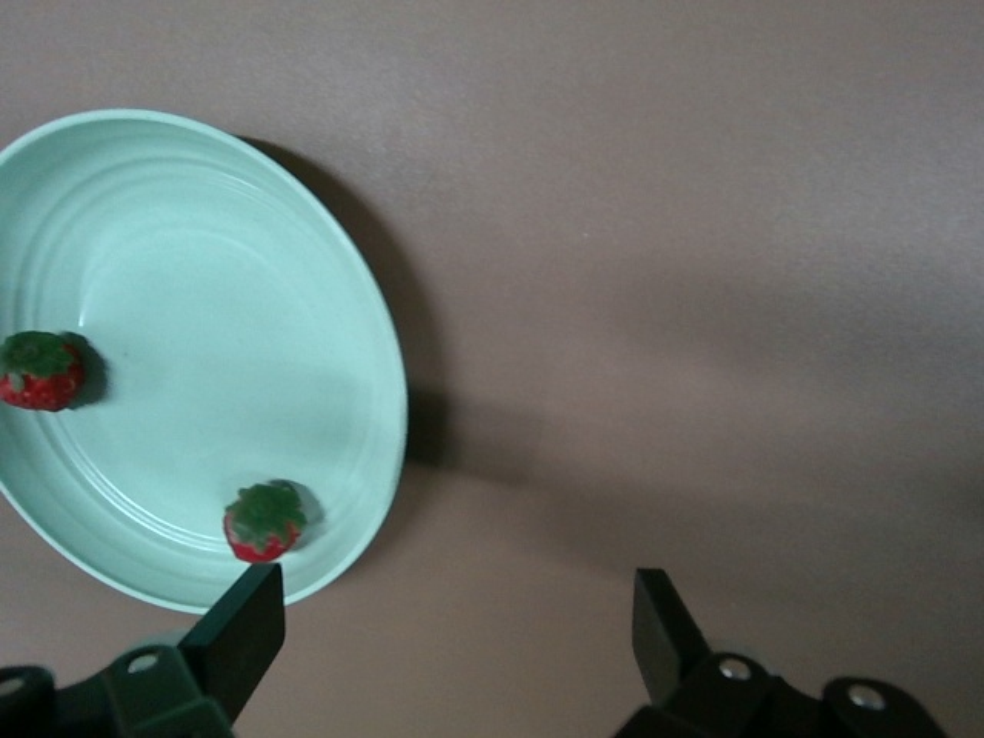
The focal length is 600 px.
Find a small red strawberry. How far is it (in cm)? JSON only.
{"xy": [42, 372], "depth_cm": 23.4}
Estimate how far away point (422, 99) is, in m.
0.205
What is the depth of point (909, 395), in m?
0.201
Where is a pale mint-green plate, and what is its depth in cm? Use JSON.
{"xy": [159, 242], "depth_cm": 23.5}
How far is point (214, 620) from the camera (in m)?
0.119
